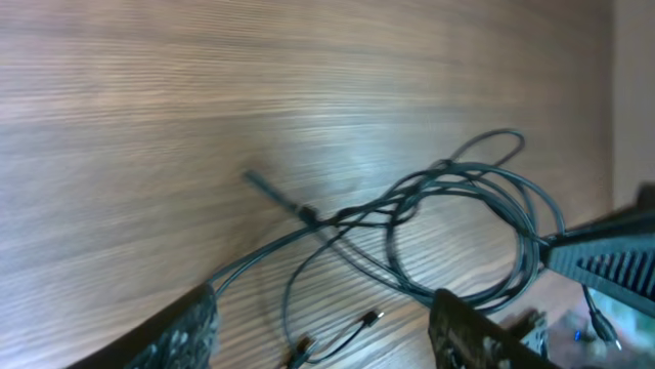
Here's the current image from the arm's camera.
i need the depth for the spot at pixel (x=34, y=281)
19.4 cm
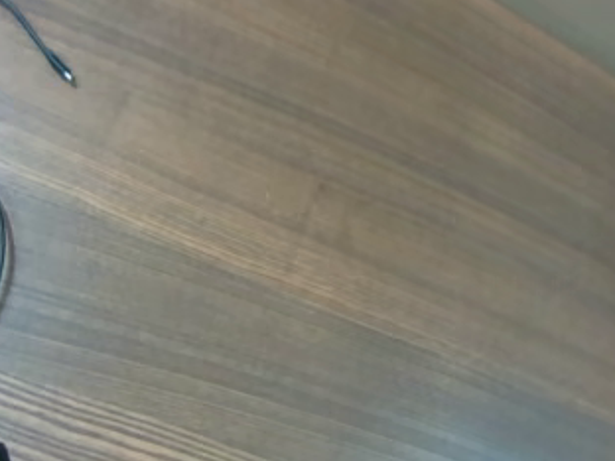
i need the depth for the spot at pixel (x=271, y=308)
48.8 cm
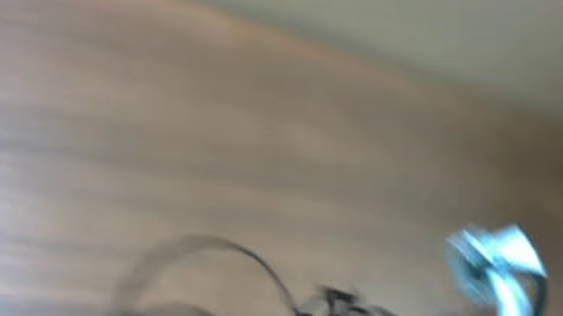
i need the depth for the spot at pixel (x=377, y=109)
67.8 cm
